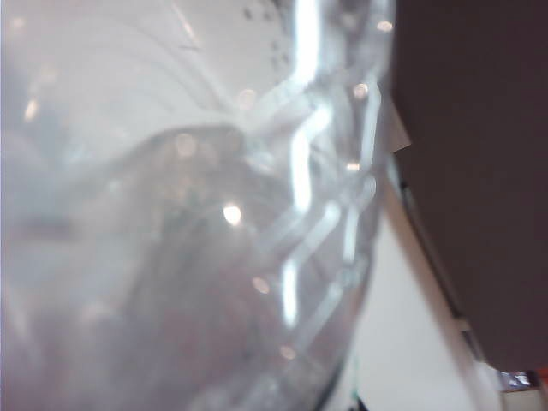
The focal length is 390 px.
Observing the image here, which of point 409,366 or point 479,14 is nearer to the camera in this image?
point 409,366

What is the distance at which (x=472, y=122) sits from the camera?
512 millimetres

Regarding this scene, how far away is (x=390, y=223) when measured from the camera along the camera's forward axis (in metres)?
0.524

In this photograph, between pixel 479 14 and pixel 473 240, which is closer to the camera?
pixel 479 14

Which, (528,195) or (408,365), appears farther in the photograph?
(528,195)

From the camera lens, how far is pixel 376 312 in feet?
1.197

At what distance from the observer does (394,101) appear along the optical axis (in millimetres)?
532

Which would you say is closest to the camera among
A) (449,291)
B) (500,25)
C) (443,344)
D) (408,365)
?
(408,365)

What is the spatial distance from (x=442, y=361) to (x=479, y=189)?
0.235 m

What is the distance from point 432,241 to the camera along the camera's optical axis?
591 mm

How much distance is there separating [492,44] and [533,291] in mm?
353

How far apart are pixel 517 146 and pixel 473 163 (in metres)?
0.054

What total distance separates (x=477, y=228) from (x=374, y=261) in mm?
236

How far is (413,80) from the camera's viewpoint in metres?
0.517

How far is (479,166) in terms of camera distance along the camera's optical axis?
0.529 meters

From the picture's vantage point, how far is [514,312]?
0.591m

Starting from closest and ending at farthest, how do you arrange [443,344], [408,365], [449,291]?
1. [408,365]
2. [443,344]
3. [449,291]

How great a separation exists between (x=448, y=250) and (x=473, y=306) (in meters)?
0.104

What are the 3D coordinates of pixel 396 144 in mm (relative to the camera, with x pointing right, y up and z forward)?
(159, 81, 529)

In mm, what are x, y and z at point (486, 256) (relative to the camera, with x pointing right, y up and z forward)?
(304, -76, 572)

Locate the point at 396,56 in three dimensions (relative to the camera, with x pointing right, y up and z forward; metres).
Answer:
(0.154, 0.194, 0.511)

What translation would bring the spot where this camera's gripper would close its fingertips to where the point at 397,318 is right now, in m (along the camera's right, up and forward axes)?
(0.134, -0.084, 0.316)

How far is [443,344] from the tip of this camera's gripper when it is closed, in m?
0.519

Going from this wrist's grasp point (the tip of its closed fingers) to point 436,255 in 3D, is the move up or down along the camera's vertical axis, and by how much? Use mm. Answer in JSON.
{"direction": "down", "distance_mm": 42}

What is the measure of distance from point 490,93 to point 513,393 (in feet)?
2.080

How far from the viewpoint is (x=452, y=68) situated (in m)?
0.496
